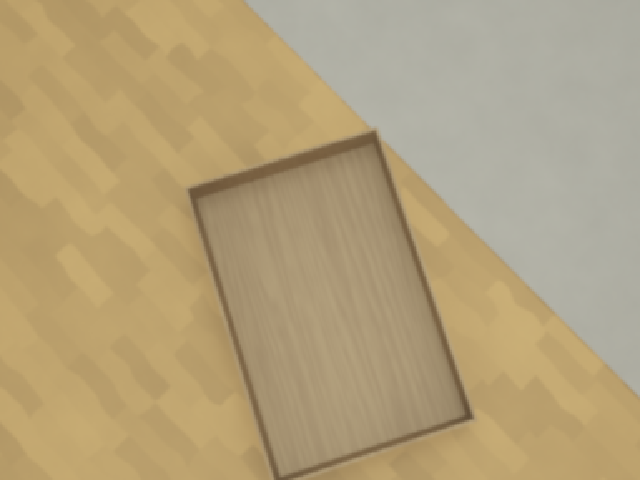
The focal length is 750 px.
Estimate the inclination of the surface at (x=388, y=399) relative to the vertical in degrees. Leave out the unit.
90
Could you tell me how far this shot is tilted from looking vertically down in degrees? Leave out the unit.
9
